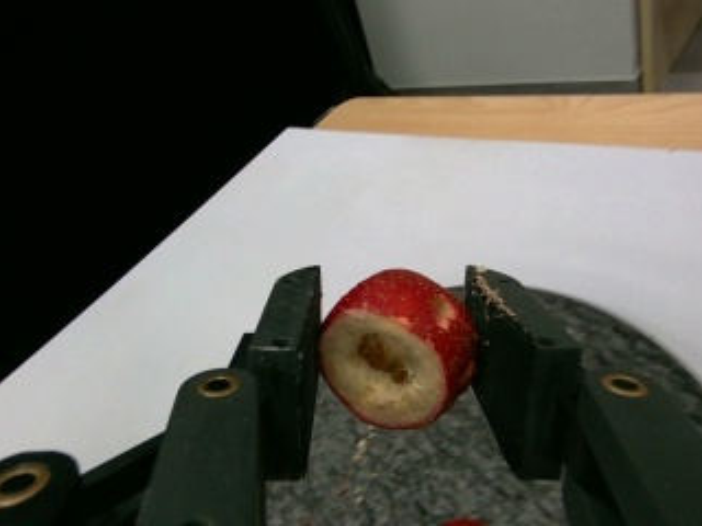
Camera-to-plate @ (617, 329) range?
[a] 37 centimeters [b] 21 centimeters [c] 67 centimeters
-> b
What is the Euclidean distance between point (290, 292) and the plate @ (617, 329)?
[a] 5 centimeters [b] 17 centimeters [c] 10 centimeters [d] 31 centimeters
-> b
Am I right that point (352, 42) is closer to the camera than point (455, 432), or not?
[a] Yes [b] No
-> b
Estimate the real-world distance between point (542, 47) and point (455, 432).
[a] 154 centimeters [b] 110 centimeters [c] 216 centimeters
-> b
